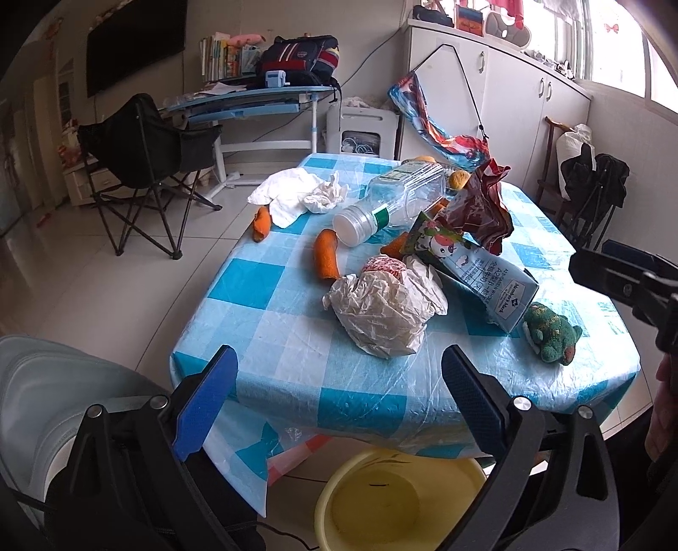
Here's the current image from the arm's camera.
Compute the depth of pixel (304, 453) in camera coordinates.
289 mm
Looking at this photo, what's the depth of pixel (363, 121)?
1123 mm
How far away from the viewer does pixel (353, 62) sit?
1087 mm
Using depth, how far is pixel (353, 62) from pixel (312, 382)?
1553 mm
